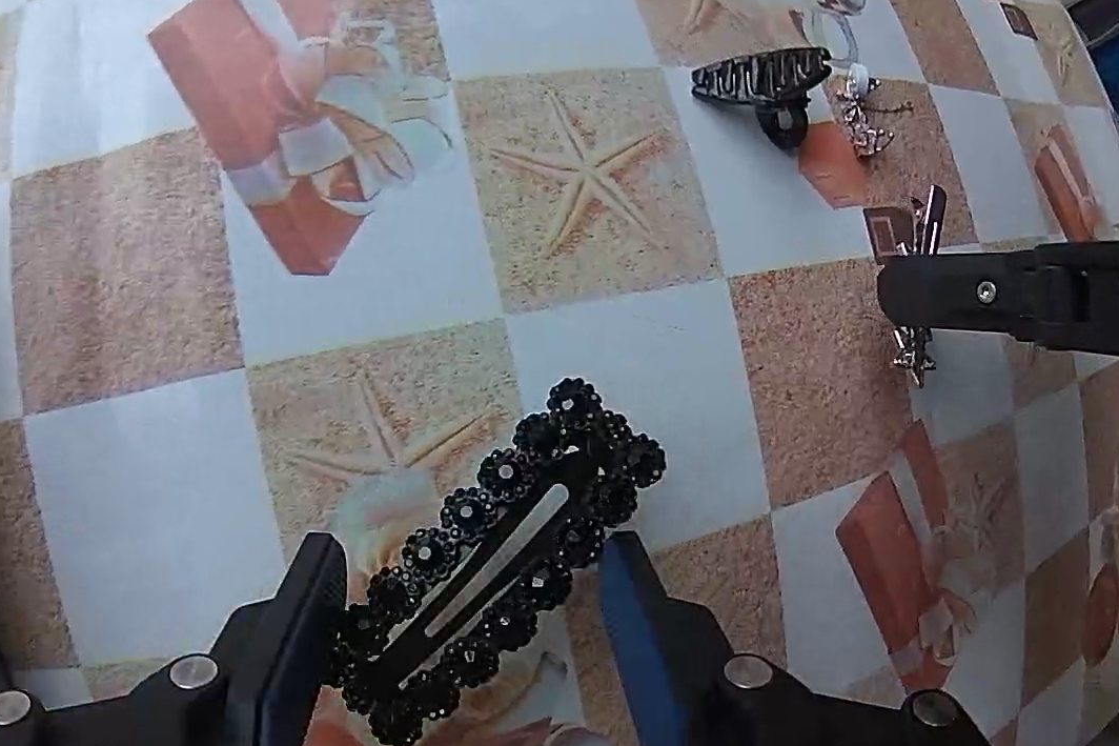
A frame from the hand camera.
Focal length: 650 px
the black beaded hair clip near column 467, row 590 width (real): 2.7 cm
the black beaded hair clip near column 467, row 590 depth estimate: 12.0 cm
